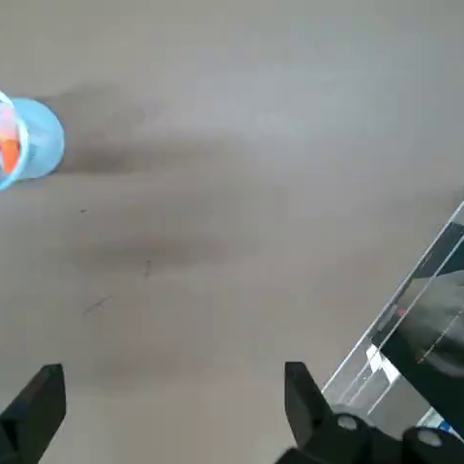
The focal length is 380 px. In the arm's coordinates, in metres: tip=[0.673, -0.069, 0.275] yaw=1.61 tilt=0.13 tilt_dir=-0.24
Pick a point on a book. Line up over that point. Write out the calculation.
Book: pixel (459, 329)
Going straight down, the gripper lands at: (199, 225)
Gap right in the image ≈ 0.249 m
Gap up in the image ≈ -0.085 m
Image right, in the arm's axes = (cos(yaw), sin(yaw)) = (cos(1.61), sin(1.61)) = (-0.039, 0.999)
Image up, in the arm's axes = (-sin(yaw), cos(yaw)) = (-0.999, -0.039)
Move = gap right × image right + gap up × image up = 0.249 × (-0.039, 0.999) + (-0.085) × (-0.999, -0.039) = (0.075, 0.252) m
Target = tip + move = (0.673, -0.069) + (0.075, 0.252) = (0.748, 0.183) m
Distance to move = √(0.075² + 0.252²) = 0.263 m
Lined up before moving (within 0.02 m)? 0.263 ≥ 0.02, so no
